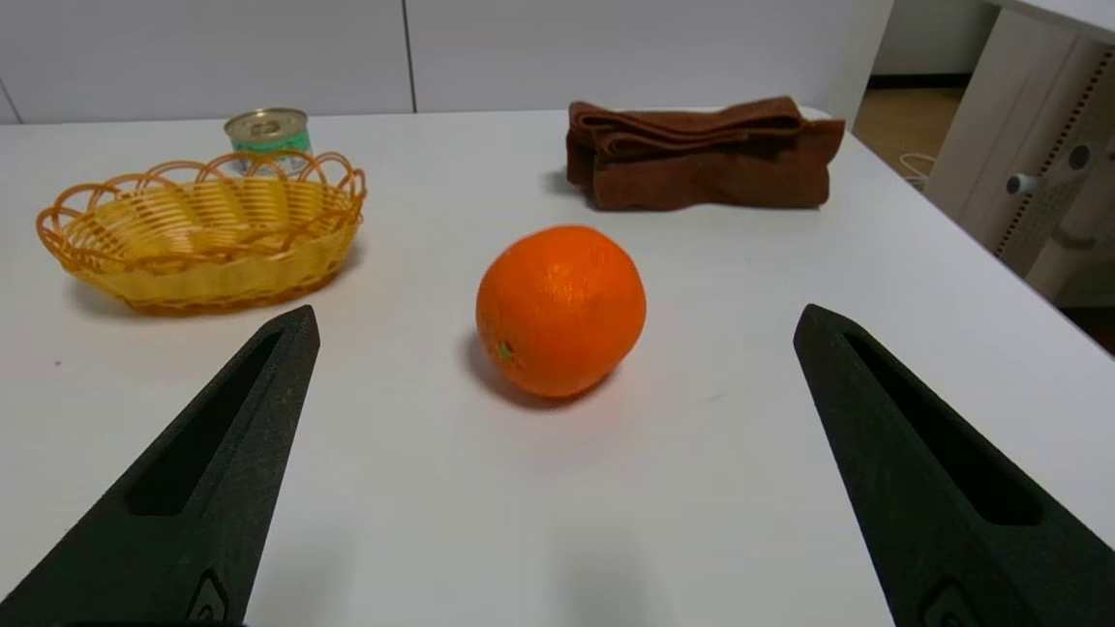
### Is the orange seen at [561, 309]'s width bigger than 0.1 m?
no

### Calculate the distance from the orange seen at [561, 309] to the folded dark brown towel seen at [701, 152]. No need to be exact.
I'd say 23 cm.

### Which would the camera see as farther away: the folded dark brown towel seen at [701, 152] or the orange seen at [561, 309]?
The folded dark brown towel, by depth.

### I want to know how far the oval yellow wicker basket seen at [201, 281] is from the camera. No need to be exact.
I'd estimate 34 cm.

